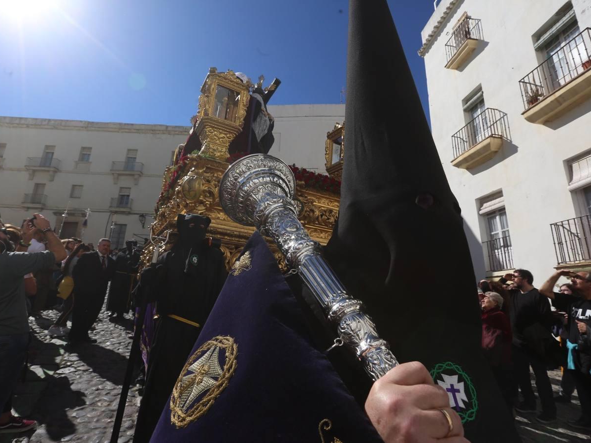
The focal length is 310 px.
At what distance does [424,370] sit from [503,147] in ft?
35.0

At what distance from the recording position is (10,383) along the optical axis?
100 inches

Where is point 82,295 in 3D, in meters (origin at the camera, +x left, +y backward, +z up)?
(3.75, -5.47, -1.29)

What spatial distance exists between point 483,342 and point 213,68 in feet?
17.2

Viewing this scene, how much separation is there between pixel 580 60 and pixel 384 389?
34.8 ft

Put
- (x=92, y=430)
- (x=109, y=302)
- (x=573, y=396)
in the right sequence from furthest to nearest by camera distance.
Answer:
(x=109, y=302)
(x=573, y=396)
(x=92, y=430)

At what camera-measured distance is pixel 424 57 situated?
13.4 metres

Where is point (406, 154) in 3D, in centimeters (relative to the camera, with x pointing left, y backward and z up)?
(-33, -92, 20)

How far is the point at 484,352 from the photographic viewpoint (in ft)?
13.9

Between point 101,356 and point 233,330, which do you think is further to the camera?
point 101,356

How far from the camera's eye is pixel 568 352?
385 cm

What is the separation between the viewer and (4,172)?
26.7 meters

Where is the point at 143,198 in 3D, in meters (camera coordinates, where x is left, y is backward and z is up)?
(13.02, -26.67, 1.97)

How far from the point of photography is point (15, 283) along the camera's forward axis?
2671mm

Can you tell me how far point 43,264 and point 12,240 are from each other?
730 millimetres

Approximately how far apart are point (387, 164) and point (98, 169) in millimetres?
31485

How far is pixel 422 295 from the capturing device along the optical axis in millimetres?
832

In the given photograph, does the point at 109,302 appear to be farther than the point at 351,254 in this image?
Yes

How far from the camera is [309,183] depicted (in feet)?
15.9

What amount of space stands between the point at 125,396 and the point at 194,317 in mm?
818

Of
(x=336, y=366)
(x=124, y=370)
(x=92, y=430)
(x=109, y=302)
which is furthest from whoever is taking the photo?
(x=109, y=302)

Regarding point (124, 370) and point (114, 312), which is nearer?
point (124, 370)

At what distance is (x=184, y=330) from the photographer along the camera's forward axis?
2.75 m
